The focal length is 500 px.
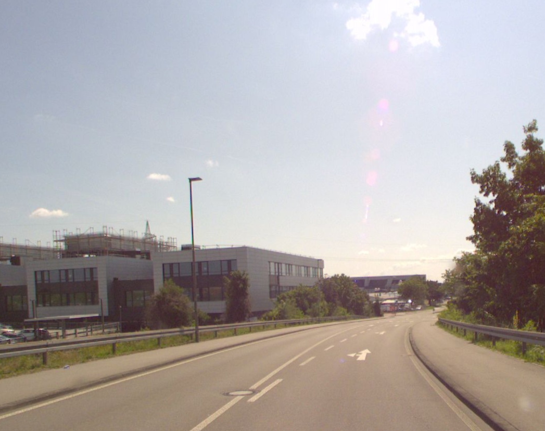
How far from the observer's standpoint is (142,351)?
63.5ft

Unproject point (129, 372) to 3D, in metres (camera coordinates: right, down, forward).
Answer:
(-3.48, 3.86, 12.63)

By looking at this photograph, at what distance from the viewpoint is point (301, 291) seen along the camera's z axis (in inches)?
2719

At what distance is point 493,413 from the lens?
6241mm

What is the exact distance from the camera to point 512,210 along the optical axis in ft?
80.3

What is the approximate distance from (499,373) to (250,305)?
118 feet

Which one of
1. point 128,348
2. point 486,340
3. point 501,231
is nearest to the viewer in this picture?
point 486,340

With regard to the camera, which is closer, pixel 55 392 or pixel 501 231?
pixel 55 392

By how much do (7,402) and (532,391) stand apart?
29.0 feet

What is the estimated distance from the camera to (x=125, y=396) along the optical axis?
9385 mm

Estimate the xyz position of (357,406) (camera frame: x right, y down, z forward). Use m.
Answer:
(1.35, 2.98, 7.58)

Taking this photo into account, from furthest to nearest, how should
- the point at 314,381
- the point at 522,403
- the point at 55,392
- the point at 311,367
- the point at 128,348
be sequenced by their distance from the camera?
the point at 128,348
the point at 311,367
the point at 314,381
the point at 55,392
the point at 522,403

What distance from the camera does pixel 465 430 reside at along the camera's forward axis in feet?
18.9

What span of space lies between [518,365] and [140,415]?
8.44 m

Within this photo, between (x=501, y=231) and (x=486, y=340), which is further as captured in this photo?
(x=501, y=231)

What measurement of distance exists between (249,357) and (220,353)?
262 centimetres

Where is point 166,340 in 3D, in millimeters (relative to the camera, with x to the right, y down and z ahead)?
(-4831, 5839, 23909)

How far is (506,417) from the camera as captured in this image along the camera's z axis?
588cm

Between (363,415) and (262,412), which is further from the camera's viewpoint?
(262,412)

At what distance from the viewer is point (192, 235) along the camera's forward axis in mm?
26121

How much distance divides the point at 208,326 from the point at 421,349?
1399 centimetres

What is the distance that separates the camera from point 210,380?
11255 mm

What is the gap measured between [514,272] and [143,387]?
71.2ft
